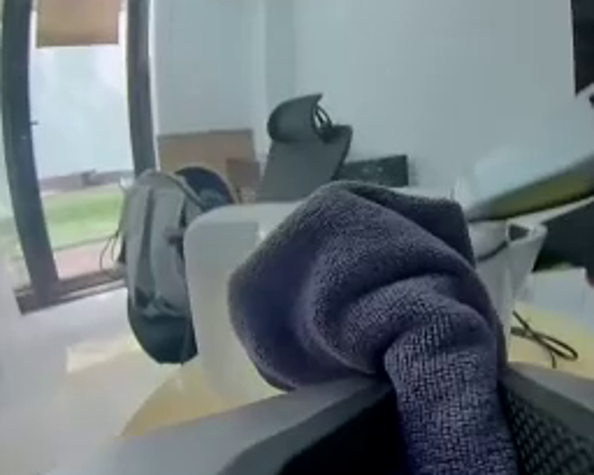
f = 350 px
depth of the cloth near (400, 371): 3.6 inches
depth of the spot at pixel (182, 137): 86.9 inches
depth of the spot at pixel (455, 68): 43.3 inches
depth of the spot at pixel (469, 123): 43.9 inches
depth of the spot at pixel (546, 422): 2.5 inches
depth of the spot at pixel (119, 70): 87.4 inches
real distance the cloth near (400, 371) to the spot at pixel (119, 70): 105.9 inches
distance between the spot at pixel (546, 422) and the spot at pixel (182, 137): 93.2 inches
